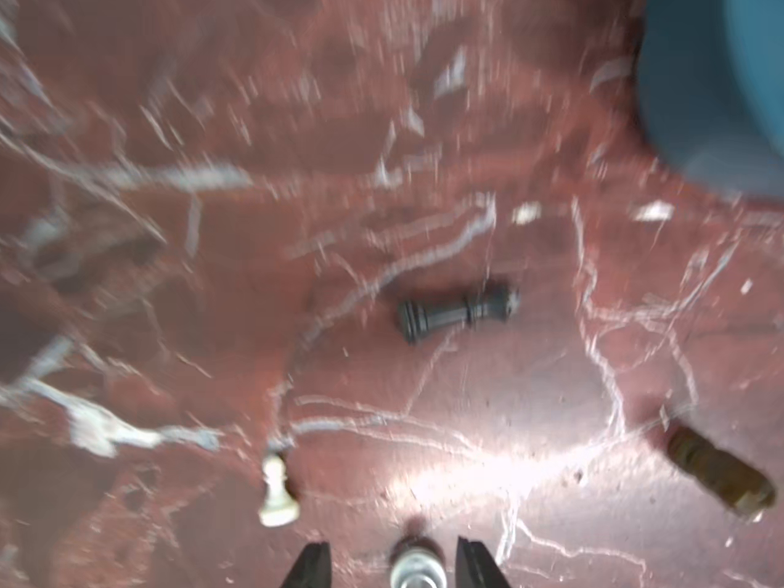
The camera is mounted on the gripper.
Input: How far ahead of the fingertips is the white pawn, measured along the gripper's pointing direction? In millimetres, please.
Output: 62
Input: How big is the sideways gap from the hand to the white pawn, and which way? In millimetres, please. Positive means left.
Output: +48
